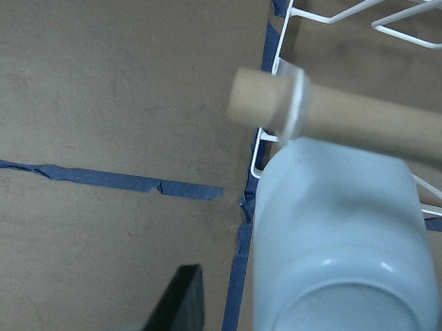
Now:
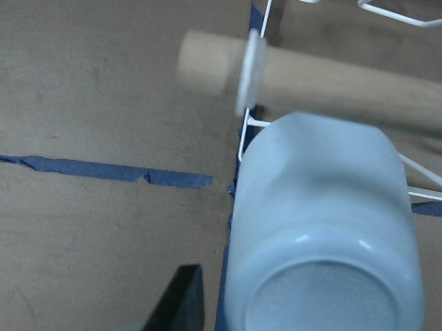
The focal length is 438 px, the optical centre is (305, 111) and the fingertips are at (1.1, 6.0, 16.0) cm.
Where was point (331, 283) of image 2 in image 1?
[357, 303]
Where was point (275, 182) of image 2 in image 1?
[300, 205]
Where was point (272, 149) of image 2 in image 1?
[294, 171]
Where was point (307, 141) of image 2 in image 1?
[329, 163]
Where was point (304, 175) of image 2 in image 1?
[328, 198]
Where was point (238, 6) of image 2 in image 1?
[255, 23]
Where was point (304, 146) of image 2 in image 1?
[326, 168]
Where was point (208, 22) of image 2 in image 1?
[225, 38]
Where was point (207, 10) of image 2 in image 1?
[225, 27]
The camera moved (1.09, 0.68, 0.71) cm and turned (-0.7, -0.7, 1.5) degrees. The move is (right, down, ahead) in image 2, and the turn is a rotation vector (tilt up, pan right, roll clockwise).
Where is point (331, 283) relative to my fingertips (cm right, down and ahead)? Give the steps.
Match in image 1: (357, 303)
Lens distortion: small
Corrected for the turn = (357, 303) rotated by (0.7, 0.7, -1.5) degrees = (367, 295)
Parallax in x = 367 − 331 = 36 px
Pixels from centre = 367 − 305 = 62 px
Depth = (focal length × move right − pixels from centre × move ahead) / parallax = (438 × 1.09 − 62 × 0.71) / 36 = (477.42 − 44.02) / 36 = 433.4 / 36 = 12.0 cm
Right of the camera = (x − centre x) × depth / focal length = (331 − 305) × 12.0 / 438 = 0.7 cm
Down from the camera = (y − centre y) × depth / focal length = (283 − 111) × 12.0 / 438 = 4.7 cm
From the fingertips = (right, down, depth) − fingertips = (0.7, 4.7, 12.0) − (1.1, 6.0, 16.0) = (-0.4, -1.3, -4.0) cm
If I closed now, would that point be between the fingertips? maybe
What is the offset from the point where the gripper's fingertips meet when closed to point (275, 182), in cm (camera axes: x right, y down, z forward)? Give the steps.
Match in image 1: (300, 205)
Lens distortion: small
Corrected for the turn = (300, 205) rotated by (0.7, 0.7, -1.5) degrees = (308, 199)
Parallax in x = 308 − 275 = 33 px
Pixels from centre = 308 − 305 = 3 px
Depth = (focal length × move right − pixels from centre × move ahead) / parallax = (438 × 1.09 − 3 × 0.71) / 33 = (477.42 − 2.13) / 33 = 475.29 / 33 = 14.4 cm
Right of the camera = (x − centre x) × depth / focal length = (275 − 305) × 14.4 / 438 = -1.0 cm
Down from the camera = (y − centre y) × depth / focal length = (182 − 111) × 14.4 / 438 = 2.3 cm
From the fingertips = (right, down, depth) − fingertips = (-1.0, 2.3, 14.4) − (1.1, 6.0, 16.0) = (-2.1, -3.7, -1.6) cm
If I closed now, would that point be between the fingertips? no
